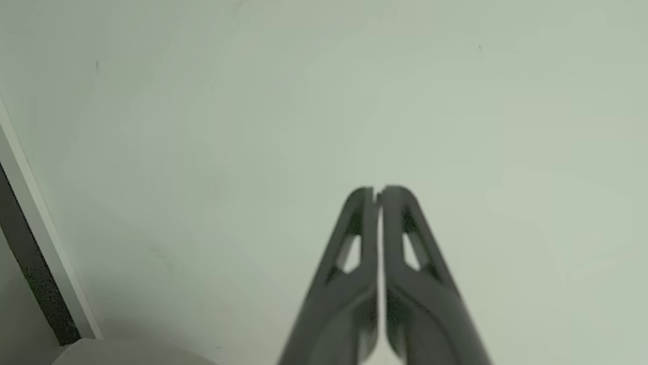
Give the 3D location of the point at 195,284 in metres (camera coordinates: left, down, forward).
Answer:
(0.187, 0.148, 0.788)

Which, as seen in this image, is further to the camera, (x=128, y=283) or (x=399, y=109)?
(x=128, y=283)

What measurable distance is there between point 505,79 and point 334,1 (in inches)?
8.14

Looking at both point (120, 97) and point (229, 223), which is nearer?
point (120, 97)

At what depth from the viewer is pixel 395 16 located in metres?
0.533

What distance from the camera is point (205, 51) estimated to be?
575mm

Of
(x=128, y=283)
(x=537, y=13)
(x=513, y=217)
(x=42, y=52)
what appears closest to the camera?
(x=537, y=13)

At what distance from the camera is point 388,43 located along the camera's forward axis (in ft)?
1.804

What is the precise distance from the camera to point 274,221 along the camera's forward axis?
705 mm

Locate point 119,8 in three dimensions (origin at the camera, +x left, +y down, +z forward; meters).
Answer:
(0.214, -0.184, 0.555)

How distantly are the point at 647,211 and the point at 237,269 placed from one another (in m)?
0.561

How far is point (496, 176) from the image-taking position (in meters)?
0.636

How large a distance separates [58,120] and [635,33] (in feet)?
2.178

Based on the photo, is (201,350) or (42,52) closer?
(42,52)

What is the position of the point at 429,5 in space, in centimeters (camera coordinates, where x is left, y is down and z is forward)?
(-10.9, -18.2, 52.3)

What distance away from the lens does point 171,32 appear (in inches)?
22.25

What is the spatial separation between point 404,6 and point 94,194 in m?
0.464

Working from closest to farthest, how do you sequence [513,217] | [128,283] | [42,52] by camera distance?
[42,52], [513,217], [128,283]

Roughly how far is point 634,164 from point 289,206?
43.6 cm

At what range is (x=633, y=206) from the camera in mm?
642

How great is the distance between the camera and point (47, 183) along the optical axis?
702mm

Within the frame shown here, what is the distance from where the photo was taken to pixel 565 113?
57.9 cm

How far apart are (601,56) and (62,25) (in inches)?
22.93
